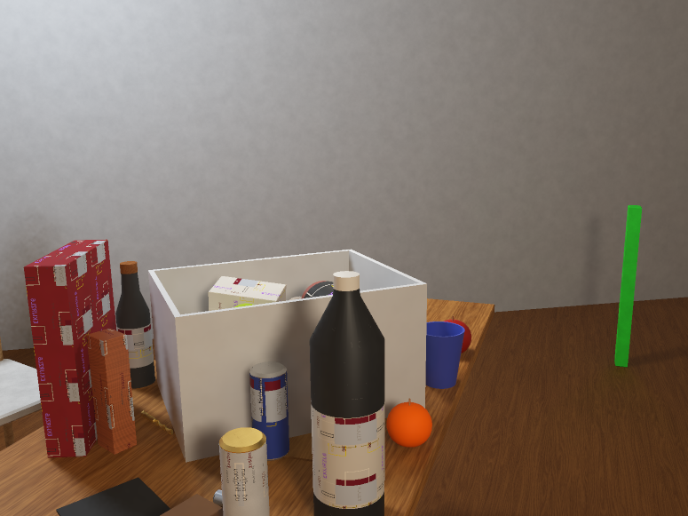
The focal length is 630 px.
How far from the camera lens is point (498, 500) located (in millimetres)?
2051

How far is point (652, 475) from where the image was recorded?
218.2cm

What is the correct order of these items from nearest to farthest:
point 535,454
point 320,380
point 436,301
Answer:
point 320,380 → point 436,301 → point 535,454

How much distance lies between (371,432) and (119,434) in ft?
1.40

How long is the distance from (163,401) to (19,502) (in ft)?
1.02

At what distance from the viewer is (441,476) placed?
219.0cm

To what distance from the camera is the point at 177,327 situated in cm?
87.2

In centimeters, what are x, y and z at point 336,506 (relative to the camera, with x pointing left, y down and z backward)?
(0.8, 29.1, -74.1)

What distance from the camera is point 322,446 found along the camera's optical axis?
73.4 cm

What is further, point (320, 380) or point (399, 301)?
point (399, 301)

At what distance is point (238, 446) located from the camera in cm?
69.7

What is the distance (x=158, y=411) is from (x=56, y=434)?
0.18 m

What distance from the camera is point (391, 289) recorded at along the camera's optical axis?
3.275ft

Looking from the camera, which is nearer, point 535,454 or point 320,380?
point 320,380

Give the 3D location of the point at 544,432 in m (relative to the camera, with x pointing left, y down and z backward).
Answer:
(-0.784, 0.684, -2.479)

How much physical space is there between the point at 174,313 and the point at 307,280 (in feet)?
1.33

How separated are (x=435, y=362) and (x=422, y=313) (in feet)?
0.48

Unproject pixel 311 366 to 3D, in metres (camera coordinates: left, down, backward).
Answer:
(0.038, 0.126, -0.733)

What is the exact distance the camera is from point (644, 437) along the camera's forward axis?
2437 mm

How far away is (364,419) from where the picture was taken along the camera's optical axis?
0.72 metres

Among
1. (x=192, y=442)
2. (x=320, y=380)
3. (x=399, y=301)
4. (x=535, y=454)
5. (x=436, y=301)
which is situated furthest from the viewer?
(x=535, y=454)

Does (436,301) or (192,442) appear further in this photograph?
(436,301)

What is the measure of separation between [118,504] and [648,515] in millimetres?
1756
